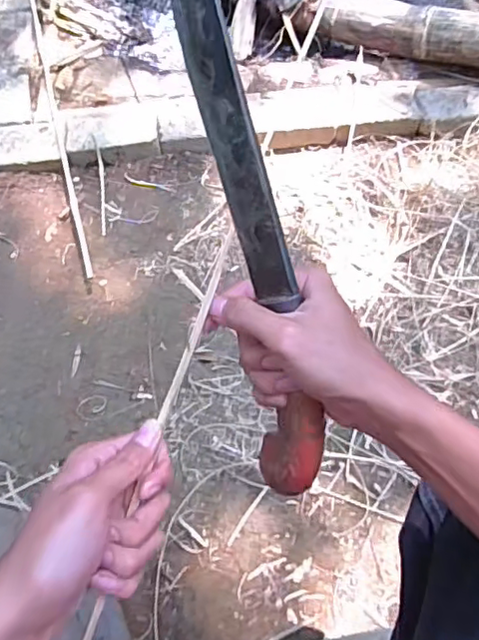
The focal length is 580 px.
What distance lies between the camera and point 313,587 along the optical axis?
98.0 cm

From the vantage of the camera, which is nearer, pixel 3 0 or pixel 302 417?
pixel 302 417

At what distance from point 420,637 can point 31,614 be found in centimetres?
28.6

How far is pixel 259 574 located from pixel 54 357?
0.53 meters

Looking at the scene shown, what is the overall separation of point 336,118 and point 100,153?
0.56 meters

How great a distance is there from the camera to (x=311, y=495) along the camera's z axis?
103.1cm

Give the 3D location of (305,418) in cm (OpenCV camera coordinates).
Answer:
(4.1, 5.9, 37.1)

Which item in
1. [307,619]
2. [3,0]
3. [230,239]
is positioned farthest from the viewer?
[3,0]

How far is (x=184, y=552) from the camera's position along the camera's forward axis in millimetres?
991

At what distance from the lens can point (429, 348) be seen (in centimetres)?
112.3

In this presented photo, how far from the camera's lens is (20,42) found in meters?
1.43

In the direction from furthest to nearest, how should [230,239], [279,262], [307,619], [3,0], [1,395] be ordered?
[3,0]
[230,239]
[1,395]
[307,619]
[279,262]

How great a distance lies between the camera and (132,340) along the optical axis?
3.825ft

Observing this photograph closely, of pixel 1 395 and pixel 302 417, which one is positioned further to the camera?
pixel 1 395

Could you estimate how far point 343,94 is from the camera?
53.16 inches

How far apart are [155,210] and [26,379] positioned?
448 millimetres

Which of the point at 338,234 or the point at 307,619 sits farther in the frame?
the point at 338,234

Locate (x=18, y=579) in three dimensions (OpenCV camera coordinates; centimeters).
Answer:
(-10.1, 11.7, 29.1)

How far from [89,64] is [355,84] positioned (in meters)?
0.68

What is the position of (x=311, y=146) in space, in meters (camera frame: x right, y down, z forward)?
(0.172, -0.414, 1.327)

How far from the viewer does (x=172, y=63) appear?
1501mm

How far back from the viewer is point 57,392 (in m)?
1.12

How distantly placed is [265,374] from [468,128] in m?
1.19
